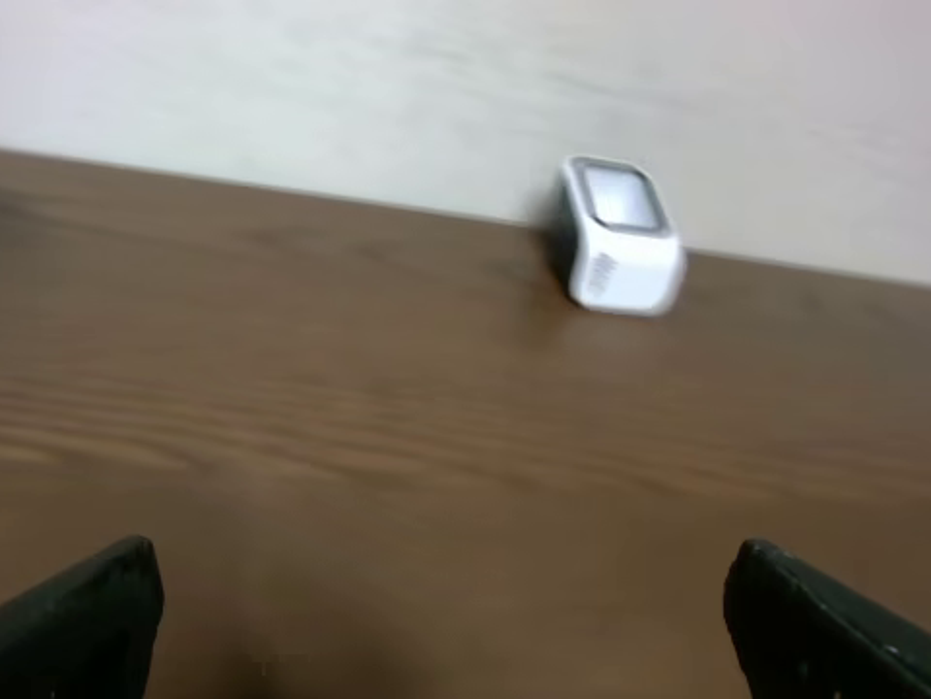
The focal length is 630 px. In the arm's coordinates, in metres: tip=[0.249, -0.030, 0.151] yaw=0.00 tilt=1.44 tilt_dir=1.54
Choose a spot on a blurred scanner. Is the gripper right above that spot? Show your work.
Blurred scanner: at (619, 233)
Going straight down, the gripper lands: below the image
Offset right in the image ≈ 0.160 m
Offset up in the image ≈ 0.392 m
Image right, in the arm's axes = (cos(yaw), sin(yaw)) = (cos(0.00), sin(0.00)) = (1.000, 0.000)
Image up, in the arm's axes = (-sin(yaw), cos(yaw)) = (0.000, 1.000)
Move = offset right × image right + offset up × image up = 0.160 × (1.000, 0.000) + 0.392 × (0.000, 1.000) = (0.160, 0.392) m
Target = tip + move = (0.249, -0.030) + (0.160, 0.392) = (0.409, 0.362) m
Distance to move = √(0.160² + 0.392²) = 0.423 m
Lined up (within 0.02 m)? 0.423 ≥ 0.02, so no
